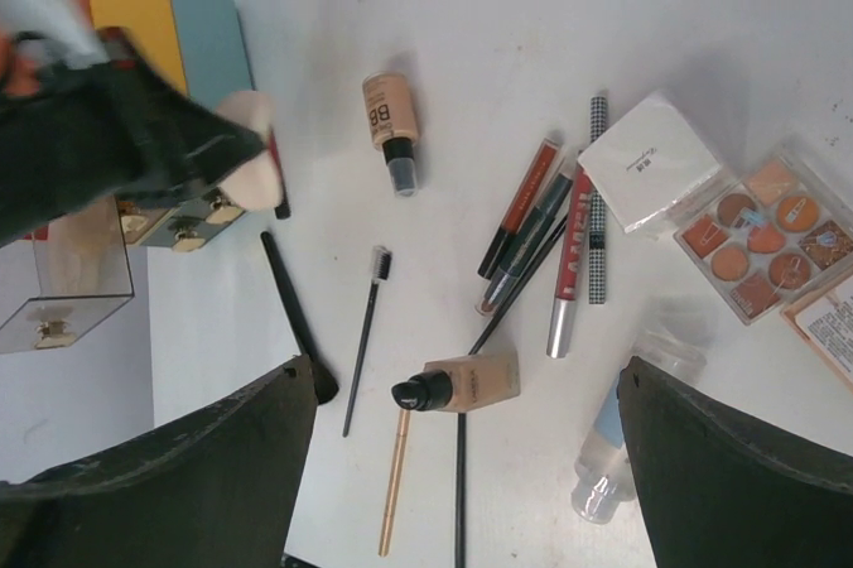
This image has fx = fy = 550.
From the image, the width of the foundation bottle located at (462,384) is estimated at 0.03m.
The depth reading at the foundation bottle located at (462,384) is 0.34m.
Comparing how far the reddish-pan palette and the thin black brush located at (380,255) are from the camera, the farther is the thin black brush.
